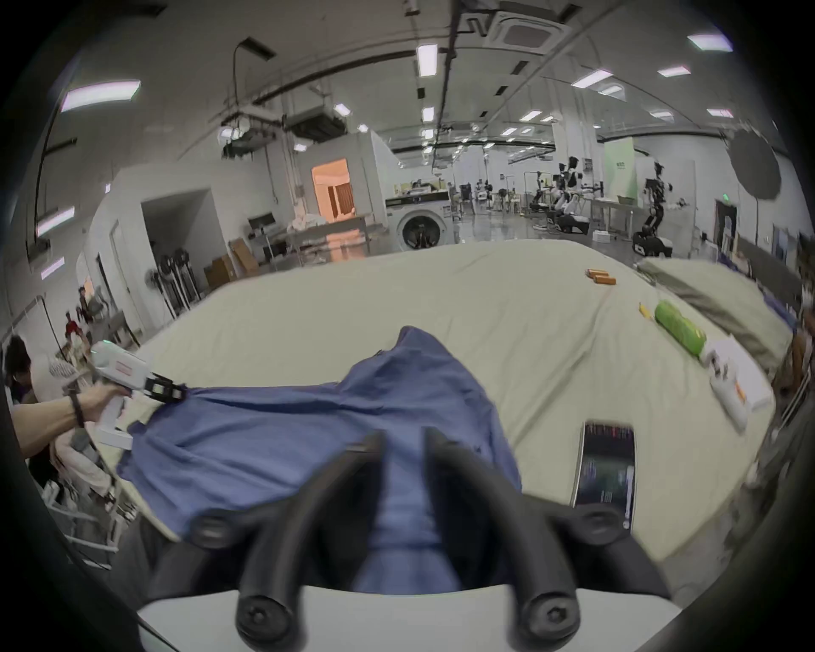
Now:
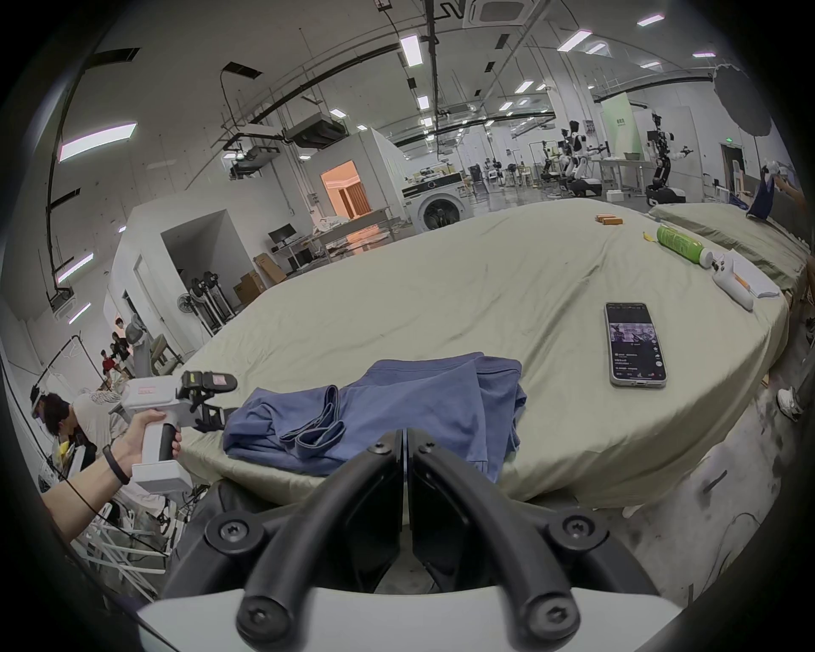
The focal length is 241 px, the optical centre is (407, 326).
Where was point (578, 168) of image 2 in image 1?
[568, 203]
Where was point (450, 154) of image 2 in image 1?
[444, 169]
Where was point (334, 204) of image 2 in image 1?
[319, 200]
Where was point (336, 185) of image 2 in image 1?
[325, 181]
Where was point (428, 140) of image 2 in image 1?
[425, 152]
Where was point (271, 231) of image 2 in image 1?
[251, 217]
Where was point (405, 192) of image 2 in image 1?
[389, 203]
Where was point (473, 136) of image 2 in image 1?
[471, 155]
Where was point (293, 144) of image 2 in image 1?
[290, 133]
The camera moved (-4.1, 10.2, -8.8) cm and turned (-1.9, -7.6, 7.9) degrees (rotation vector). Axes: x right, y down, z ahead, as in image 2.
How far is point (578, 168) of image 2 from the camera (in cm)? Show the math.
Match in image 1: (568, 203)
Lens distortion: too large to triangulate
Depth by eye ≈ 321.1 cm
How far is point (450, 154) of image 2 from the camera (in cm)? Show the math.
Match in image 1: (444, 169)
Lens distortion: too large to triangulate
Depth by eye ≈ 639.8 cm
